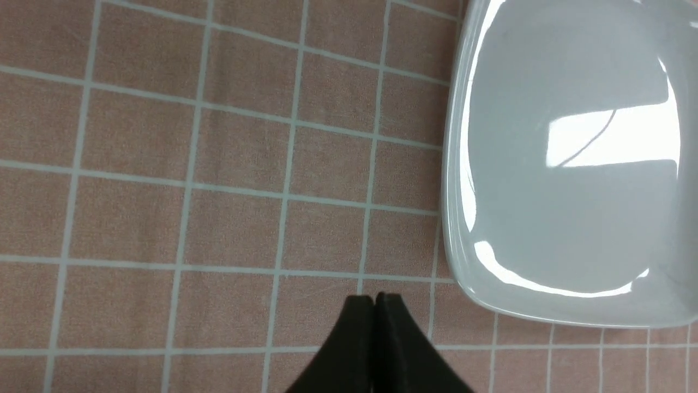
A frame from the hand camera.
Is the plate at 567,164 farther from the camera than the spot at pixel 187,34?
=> yes
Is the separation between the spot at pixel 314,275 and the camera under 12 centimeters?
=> no
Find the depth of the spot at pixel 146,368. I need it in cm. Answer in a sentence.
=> The spot at pixel 146,368 is at a depth of 22.3 centimeters.
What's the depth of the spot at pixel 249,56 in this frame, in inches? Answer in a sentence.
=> The spot at pixel 249,56 sits 9.6 inches from the camera.
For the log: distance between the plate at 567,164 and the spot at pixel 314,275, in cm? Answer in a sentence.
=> The vector from the plate at 567,164 to the spot at pixel 314,275 has a length of 18.8 centimeters.
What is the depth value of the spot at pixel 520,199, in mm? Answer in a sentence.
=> The distance between the lens and the spot at pixel 520,199 is 311 millimeters.
